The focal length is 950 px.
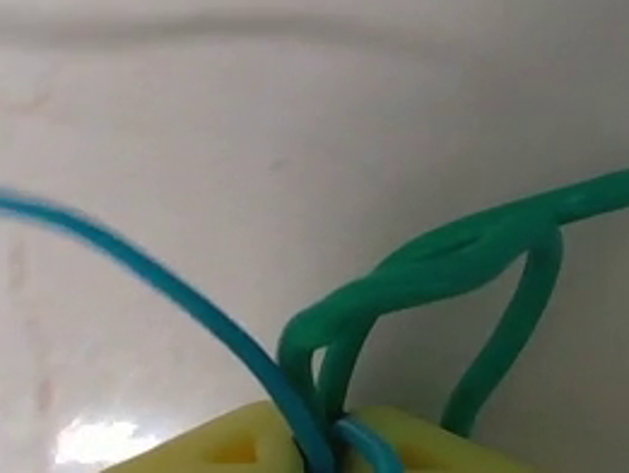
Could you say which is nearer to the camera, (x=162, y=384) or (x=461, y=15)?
(x=461, y=15)

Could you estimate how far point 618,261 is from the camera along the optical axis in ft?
0.293

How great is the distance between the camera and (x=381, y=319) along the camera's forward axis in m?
0.098

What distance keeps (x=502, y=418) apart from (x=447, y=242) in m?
0.019

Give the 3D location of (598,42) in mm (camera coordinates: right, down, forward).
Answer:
(26, -18, 85)

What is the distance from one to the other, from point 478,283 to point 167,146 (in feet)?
0.116

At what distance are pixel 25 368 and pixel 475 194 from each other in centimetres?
5.7

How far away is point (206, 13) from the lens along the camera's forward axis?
0.096 meters

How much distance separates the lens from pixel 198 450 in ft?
0.273

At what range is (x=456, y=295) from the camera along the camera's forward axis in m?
0.095

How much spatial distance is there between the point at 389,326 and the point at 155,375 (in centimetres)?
2.8

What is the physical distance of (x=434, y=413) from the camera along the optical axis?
0.099 meters

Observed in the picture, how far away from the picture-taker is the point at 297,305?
0.330 ft

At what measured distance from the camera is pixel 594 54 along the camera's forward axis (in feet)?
0.279

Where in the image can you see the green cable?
[521,240]

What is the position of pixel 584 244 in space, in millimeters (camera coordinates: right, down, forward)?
(25, 1, 90)
